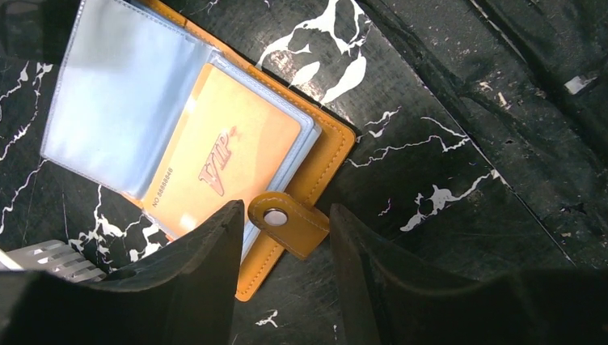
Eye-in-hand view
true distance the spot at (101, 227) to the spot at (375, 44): 193 mm
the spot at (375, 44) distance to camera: 145 mm
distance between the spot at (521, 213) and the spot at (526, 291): 124 mm
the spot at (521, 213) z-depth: 139 mm
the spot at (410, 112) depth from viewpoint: 145 mm
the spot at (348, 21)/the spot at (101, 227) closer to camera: The spot at (348, 21)
